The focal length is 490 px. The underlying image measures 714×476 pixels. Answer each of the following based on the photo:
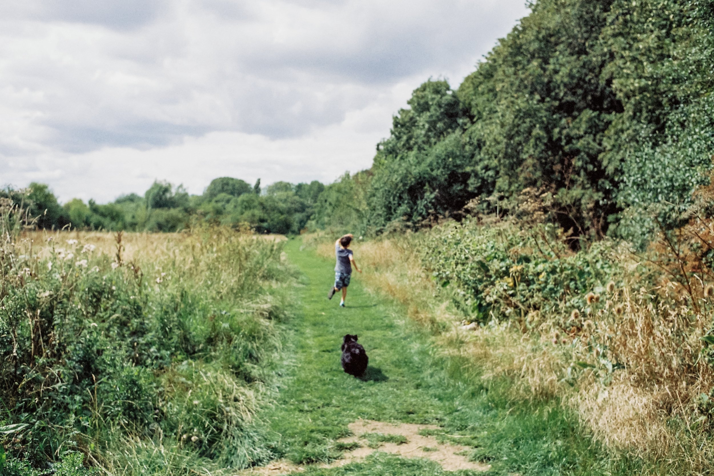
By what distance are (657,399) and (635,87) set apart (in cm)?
1124

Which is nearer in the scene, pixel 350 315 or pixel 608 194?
pixel 350 315

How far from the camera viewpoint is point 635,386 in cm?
374

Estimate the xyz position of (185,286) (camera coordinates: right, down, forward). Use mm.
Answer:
(-2490, 708, 7043)

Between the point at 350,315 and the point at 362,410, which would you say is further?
the point at 350,315

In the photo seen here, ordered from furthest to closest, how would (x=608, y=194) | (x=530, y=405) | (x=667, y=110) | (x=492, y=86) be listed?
(x=492, y=86)
(x=608, y=194)
(x=667, y=110)
(x=530, y=405)

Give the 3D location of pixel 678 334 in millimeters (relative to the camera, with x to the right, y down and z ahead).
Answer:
(2615, 787, 3949)

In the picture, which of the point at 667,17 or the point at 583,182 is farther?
the point at 583,182

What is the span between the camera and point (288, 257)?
2419 centimetres

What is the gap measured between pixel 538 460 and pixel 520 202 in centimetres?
913

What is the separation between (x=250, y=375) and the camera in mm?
5770

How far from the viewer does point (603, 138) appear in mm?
15273

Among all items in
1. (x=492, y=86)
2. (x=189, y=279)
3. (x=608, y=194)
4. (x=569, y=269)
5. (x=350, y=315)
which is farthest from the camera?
(x=492, y=86)

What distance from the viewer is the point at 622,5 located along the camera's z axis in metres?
14.1

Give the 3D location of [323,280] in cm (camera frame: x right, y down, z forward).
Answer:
(-110, 139, 1577)

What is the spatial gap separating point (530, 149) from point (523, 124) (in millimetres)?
937

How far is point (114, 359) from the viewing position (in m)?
4.31

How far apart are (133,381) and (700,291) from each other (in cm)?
502

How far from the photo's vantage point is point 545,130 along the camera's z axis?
1742cm

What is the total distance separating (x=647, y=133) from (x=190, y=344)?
1245 cm

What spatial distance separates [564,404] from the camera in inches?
169

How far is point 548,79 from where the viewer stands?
17422 millimetres

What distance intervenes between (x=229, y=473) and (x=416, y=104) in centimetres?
2813
